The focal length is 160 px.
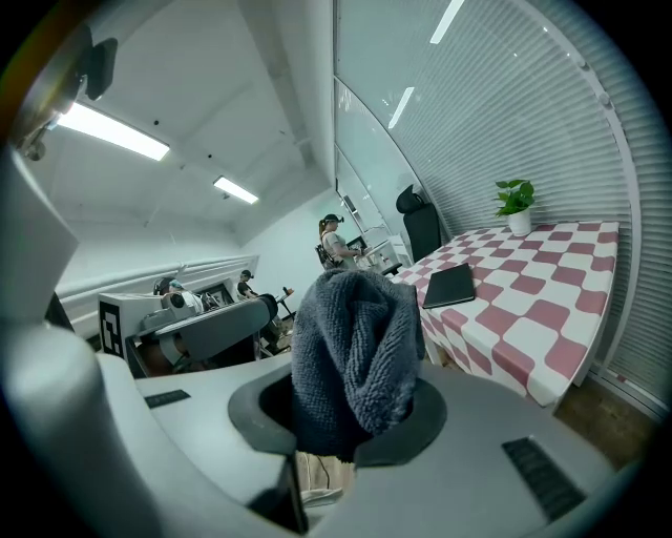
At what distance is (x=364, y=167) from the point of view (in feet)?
5.553

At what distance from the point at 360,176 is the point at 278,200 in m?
2.767

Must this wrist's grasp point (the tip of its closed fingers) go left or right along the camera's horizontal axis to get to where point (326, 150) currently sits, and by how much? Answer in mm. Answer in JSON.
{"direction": "left", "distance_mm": 206}

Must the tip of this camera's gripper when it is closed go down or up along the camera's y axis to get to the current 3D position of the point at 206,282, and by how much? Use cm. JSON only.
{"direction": "down", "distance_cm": 20.3}

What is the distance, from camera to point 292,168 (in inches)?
139.12

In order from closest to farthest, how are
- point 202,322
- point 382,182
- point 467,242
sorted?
1. point 202,322
2. point 467,242
3. point 382,182

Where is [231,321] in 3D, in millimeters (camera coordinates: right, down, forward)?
(-82, 40, 105)

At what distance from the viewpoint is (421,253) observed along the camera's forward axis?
1211mm

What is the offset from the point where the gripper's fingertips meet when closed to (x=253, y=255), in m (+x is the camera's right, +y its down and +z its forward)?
(-2.282, -0.414, 3.871)

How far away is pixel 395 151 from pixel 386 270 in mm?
1040

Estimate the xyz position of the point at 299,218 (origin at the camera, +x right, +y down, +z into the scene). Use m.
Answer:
(-1.005, -1.340, 3.969)

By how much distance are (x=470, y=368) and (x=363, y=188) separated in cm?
230.8

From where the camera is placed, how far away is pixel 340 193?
3758mm

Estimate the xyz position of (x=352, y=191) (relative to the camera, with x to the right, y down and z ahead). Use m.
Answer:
(0.258, -1.418, 2.718)

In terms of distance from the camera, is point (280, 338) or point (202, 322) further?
point (280, 338)

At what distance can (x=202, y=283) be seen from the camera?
98.04 inches

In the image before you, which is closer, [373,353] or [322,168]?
[373,353]

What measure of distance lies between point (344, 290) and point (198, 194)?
3818 mm

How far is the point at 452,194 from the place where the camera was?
2.661 feet

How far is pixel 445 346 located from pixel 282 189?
4553mm

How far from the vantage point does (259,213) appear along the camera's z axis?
3933mm

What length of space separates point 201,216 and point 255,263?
182.1cm

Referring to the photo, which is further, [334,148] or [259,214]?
[259,214]

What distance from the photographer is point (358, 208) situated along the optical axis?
3008mm

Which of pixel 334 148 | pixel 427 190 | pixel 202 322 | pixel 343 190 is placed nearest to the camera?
pixel 202 322

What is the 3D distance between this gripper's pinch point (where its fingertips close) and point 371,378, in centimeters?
5.4

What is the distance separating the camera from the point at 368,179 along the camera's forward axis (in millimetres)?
1823
